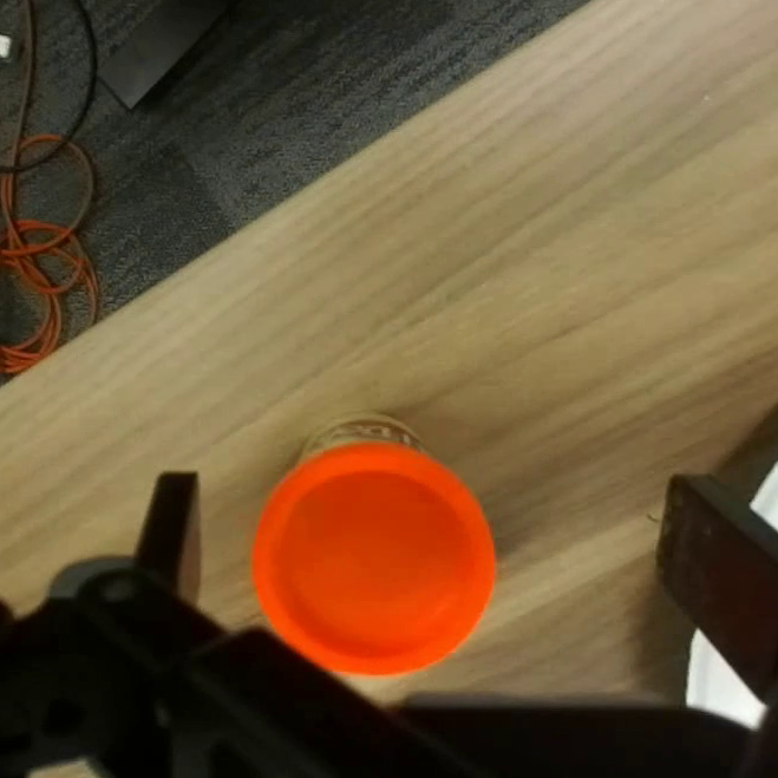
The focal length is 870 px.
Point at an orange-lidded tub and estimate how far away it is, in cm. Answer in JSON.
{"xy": [374, 557], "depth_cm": 18.4}
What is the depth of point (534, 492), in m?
0.232
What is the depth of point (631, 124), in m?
0.208
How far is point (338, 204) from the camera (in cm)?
21.9
